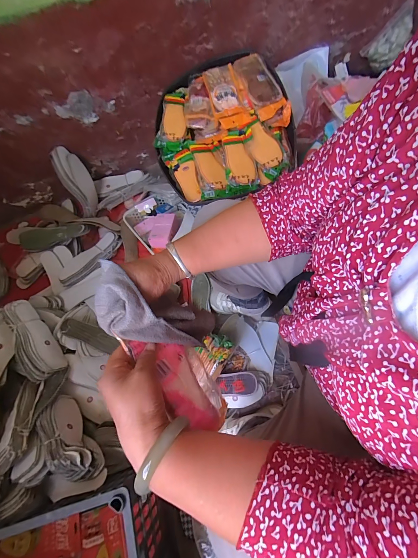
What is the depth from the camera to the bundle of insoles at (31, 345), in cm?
71.1
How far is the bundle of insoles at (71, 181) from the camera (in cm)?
91.3
